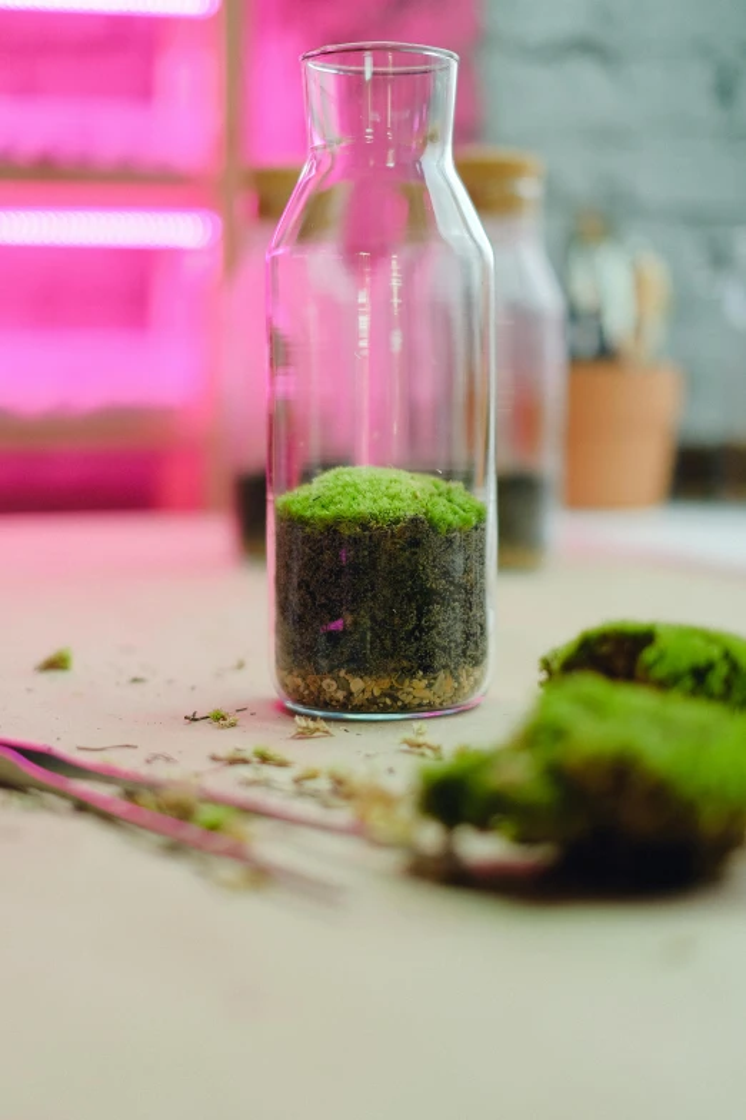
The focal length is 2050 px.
Query: Estimate the cork lid at <502, 179>'s real width, not how big it looks in the image.
Result: About 0.06 m.
Query: Can you tell how far the cork lid at <502, 179> is from the camera?
Result: Depth: 1.28 m.
Query: How far from the camera would you say the jar with cork lid at <523, 348> is?
Result: About 1.30 m.
Query: How long is the jar with cork lid at <523, 348>, as best you can tell?
Result: I make the jar with cork lid at <523, 348> about 0.26 m.
